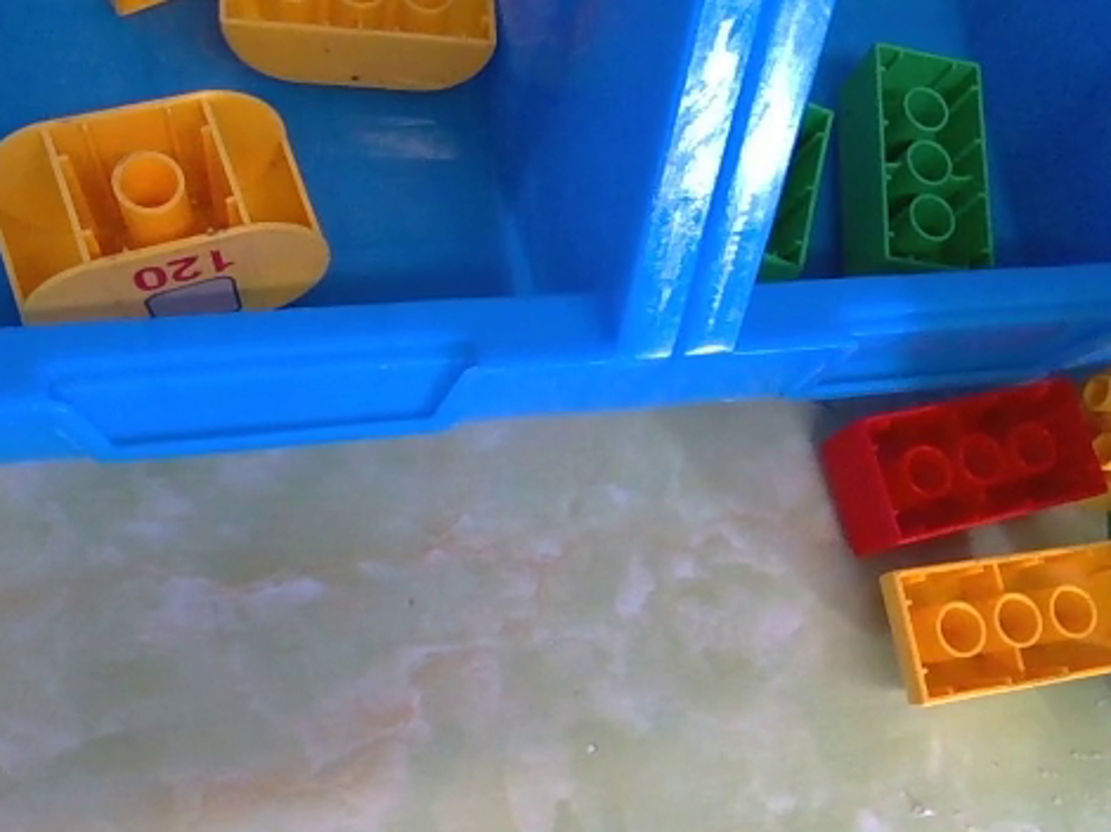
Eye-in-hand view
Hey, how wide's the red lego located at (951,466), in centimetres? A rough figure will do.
The width of the red lego located at (951,466) is 3 cm.
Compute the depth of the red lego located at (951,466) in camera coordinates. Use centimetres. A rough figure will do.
Measured from the camera, the red lego located at (951,466) is 23 cm away.
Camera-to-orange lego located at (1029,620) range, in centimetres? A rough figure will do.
From the look of it, the orange lego located at (1029,620) is 23 cm from the camera.
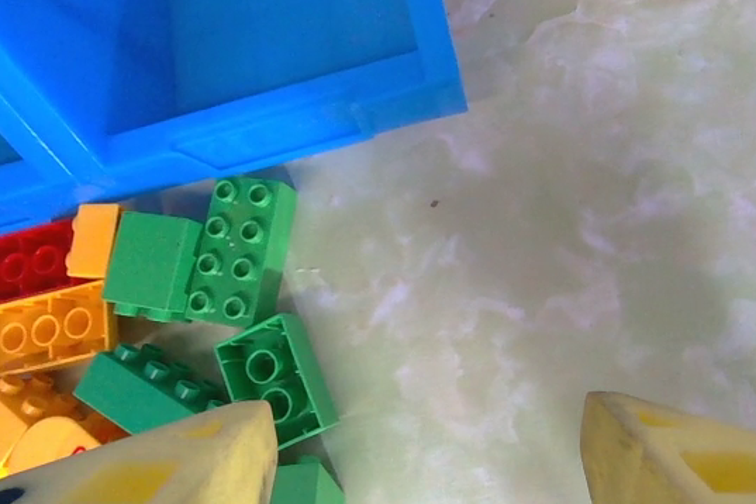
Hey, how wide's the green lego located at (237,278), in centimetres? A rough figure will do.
The width of the green lego located at (237,278) is 4 cm.
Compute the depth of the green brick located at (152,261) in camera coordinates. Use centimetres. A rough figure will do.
Measured from the camera, the green brick located at (152,261) is 22 cm away.
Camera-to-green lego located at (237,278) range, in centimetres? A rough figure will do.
From the look of it, the green lego located at (237,278) is 22 cm from the camera.
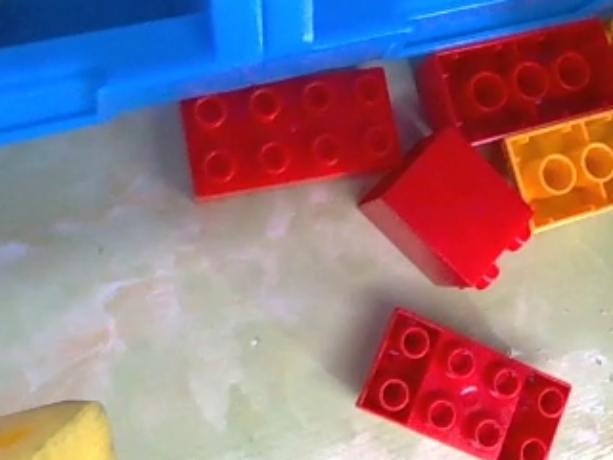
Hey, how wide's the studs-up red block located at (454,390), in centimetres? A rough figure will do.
The width of the studs-up red block located at (454,390) is 3 cm.
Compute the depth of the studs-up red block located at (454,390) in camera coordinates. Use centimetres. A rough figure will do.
Measured from the camera, the studs-up red block located at (454,390) is 23 cm away.
